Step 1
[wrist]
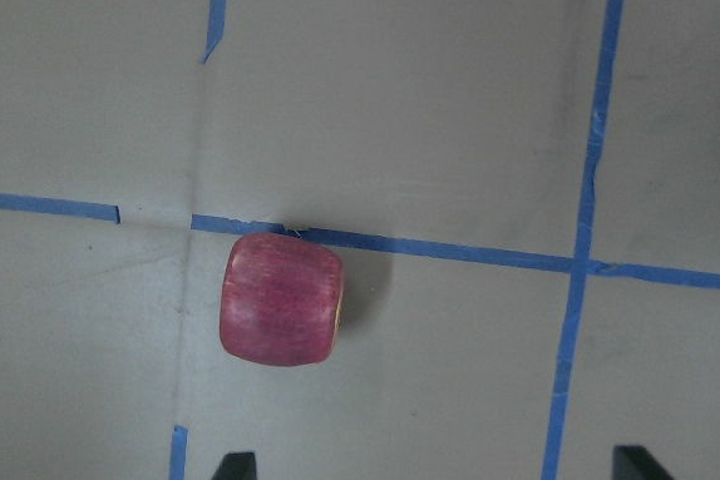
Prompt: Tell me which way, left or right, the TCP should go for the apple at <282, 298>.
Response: left

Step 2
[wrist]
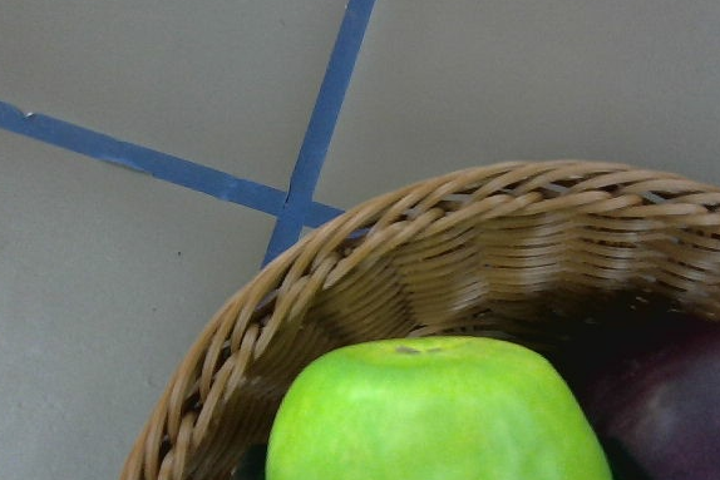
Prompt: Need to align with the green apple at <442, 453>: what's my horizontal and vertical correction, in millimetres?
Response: 1 right, then 13 up

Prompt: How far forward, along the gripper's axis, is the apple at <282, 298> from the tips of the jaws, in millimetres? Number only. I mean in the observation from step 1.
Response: 155

